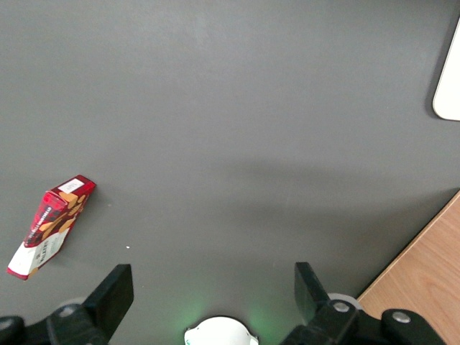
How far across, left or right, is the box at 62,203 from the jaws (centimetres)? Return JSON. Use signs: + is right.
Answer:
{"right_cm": -29.1}
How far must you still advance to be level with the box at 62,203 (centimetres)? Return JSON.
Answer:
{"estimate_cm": 33.3}
